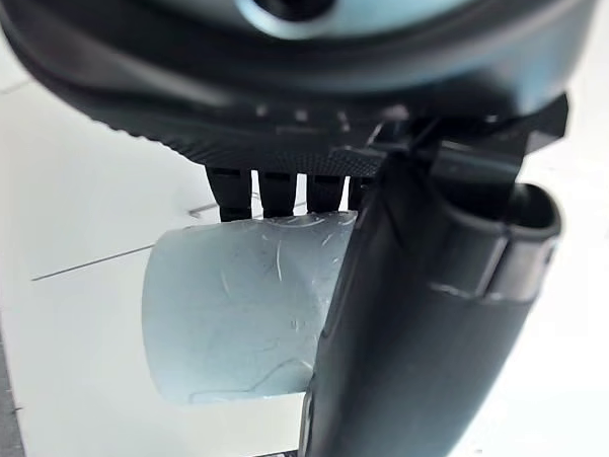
* **farther item, the spot at [315, 166] vs the spot at [274, 78]:** the spot at [315, 166]
* **distance the spot at [238, 254] to the spot at [183, 374]:** 4.1 cm
* **sensor-to-spot at [531, 43] distance:** 3.9 cm
